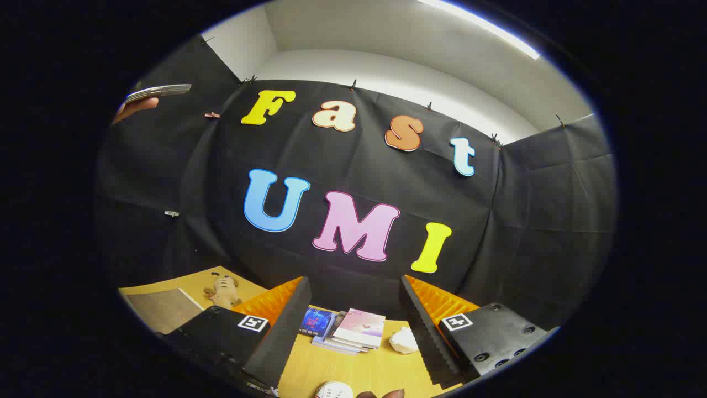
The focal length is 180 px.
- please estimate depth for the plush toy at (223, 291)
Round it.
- Relative to the camera, the plush toy at (223, 291) sits at a depth of 48cm.
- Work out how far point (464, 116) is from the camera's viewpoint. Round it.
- Measured from the camera, point (464, 116) is 99cm away.
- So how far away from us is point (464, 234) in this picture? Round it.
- From the viewpoint of this photo, point (464, 234) is 86cm away.
